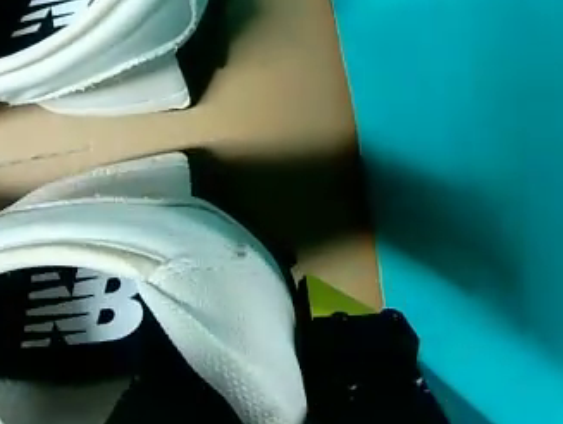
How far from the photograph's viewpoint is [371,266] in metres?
0.200

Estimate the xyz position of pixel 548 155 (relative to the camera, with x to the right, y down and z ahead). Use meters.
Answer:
(0.069, -0.011, 0.075)

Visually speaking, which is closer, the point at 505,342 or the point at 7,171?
the point at 505,342

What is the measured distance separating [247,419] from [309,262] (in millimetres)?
125

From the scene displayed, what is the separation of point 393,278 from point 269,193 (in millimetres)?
79

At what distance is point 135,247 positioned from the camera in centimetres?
7.9

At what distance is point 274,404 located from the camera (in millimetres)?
70

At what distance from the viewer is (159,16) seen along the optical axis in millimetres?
90

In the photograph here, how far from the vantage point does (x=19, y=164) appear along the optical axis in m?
0.156

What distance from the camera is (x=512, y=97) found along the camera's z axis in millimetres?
81

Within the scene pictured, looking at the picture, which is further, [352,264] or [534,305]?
[352,264]

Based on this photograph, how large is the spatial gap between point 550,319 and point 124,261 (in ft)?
0.381

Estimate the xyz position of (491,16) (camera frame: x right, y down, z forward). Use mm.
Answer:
(59, -51, 77)

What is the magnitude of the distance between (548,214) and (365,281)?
0.424ft

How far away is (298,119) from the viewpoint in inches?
7.02

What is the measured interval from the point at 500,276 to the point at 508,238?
0.050ft

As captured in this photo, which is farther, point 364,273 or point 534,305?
point 364,273

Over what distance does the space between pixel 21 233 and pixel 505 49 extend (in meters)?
0.138

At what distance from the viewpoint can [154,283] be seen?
0.074 meters

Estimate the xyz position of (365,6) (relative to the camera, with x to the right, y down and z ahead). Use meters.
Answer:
(0.038, -0.089, 0.139)

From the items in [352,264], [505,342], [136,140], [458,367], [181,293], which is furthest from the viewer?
[352,264]

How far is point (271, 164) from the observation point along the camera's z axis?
0.180 meters

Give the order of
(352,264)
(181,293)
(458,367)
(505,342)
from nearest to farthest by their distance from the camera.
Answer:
(181,293), (505,342), (458,367), (352,264)
